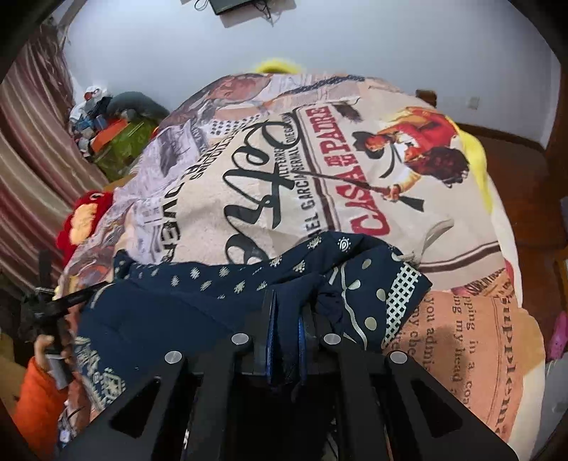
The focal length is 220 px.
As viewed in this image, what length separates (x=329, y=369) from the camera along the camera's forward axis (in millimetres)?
66

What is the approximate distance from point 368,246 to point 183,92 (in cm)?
161.3

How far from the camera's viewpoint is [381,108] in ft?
0.91

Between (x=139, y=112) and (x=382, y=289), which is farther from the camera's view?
(x=139, y=112)

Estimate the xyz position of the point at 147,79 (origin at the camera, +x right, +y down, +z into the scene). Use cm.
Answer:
(-99.6, -114.1, 100.3)

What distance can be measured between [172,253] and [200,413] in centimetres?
25.7

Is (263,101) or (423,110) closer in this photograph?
(423,110)

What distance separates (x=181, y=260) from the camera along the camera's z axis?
0.25 metres

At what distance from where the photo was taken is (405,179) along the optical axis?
0.682 feet

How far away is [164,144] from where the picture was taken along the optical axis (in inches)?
18.56

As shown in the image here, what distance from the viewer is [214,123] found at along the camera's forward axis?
44.1 cm

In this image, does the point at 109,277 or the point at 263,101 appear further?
the point at 263,101

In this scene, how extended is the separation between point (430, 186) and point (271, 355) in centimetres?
22.4

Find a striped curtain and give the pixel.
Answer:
(32,170)

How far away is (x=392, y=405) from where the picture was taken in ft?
0.16

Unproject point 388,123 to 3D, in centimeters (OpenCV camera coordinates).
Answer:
(14.6, -16.6, 25.5)

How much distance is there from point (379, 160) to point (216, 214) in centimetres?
20.0

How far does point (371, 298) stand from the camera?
0.388 ft
